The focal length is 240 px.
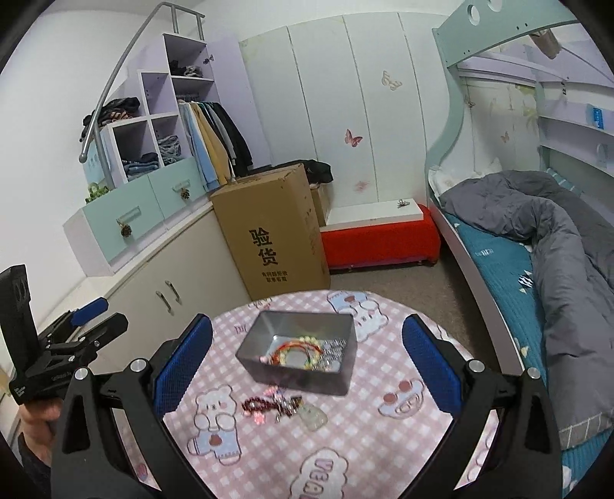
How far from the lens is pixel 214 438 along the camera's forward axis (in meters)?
0.227

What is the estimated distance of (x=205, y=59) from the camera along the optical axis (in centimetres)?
120.8

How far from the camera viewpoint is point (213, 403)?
28.1cm

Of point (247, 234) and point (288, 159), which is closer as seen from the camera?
point (247, 234)

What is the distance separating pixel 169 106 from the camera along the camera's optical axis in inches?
38.86

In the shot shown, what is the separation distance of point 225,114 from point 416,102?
127.7 centimetres

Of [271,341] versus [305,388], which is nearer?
[305,388]

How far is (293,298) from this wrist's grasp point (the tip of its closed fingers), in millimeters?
338

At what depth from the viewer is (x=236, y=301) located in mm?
1309

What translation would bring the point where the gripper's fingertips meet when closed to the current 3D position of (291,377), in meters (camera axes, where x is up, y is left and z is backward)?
(-0.121, 0.020, -0.135)

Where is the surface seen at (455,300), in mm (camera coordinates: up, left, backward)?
(-289, -858, -1157)

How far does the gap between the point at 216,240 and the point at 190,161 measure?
47.0cm

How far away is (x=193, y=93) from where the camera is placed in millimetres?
1331

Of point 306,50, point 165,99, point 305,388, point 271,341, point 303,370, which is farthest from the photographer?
point 306,50

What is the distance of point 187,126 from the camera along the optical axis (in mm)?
1092

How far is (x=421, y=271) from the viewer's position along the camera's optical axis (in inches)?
57.25

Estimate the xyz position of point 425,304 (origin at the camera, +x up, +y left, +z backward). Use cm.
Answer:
(-30.9, -67.9, -121.0)

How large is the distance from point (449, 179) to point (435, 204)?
0.687ft

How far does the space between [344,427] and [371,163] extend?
1.603 m

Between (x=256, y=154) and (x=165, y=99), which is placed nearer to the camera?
(x=165, y=99)

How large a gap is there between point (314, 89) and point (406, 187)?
95.2 centimetres

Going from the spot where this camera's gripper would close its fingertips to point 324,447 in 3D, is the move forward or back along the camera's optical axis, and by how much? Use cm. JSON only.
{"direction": "forward", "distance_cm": 7.4}

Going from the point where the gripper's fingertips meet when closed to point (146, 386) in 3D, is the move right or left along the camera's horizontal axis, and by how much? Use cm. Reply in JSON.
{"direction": "left", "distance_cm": 5.5}

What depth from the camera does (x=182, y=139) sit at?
1098 millimetres

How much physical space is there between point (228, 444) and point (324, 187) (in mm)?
1567

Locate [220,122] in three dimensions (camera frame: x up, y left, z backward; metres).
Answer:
(0.813, 0.551, -1.277)

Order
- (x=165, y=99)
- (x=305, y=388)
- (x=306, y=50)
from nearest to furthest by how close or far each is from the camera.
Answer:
(x=305, y=388) → (x=165, y=99) → (x=306, y=50)
